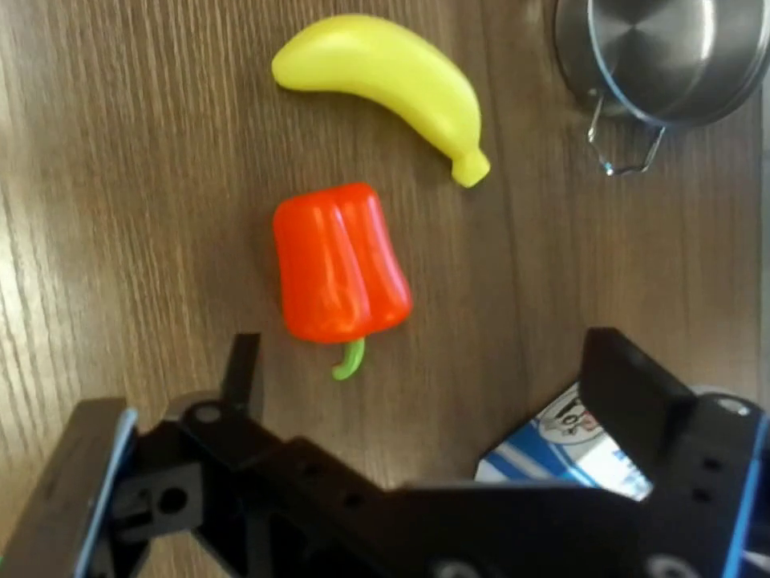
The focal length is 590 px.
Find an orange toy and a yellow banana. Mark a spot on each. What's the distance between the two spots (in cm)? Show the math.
Orange toy: at (336, 262), depth: about 22.0 cm
Yellow banana: at (399, 70), depth: about 21.7 cm
Gap across the image: about 7.4 cm
Depth gap = 22.0 - 21.7 = 0.3 cm
Distance = sqrt(gap across the image^2 + depth gap^2) = sqrt(7.4^2 + 0.3^2) = 7.4 cm
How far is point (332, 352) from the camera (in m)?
0.262
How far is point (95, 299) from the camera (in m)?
0.230
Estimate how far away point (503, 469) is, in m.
0.281
